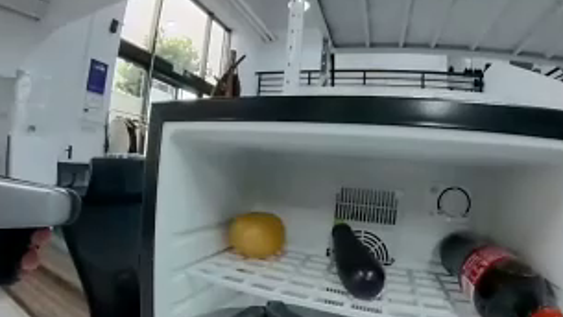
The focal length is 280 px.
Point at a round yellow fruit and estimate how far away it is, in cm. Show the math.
Position in the image: (255, 234)
Edges: (226, 235), (285, 235)
Size in the image = 285 - 226 = 59 px
Real size ≈ 7.3 cm
Distance from the camera = focal length · real size / size in the image = 280 · 7.3 / 59 = 34.6 cm
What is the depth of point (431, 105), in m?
0.17
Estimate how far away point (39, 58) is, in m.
2.54
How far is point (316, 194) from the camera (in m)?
0.41
